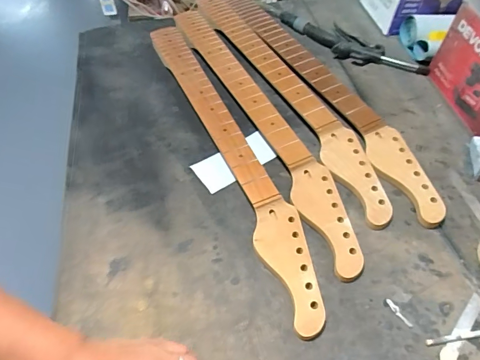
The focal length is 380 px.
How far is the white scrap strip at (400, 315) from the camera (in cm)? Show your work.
Opposite edges: (386, 298), (410, 327)
Actual span ≈ 4.6 cm
Span in pixels = √((410 - 386)² + (327 - 298)²) = 38 px
Depth = focal length × actual span / span in pixels = 380 × 4.6 / 38 = 46.0 cm
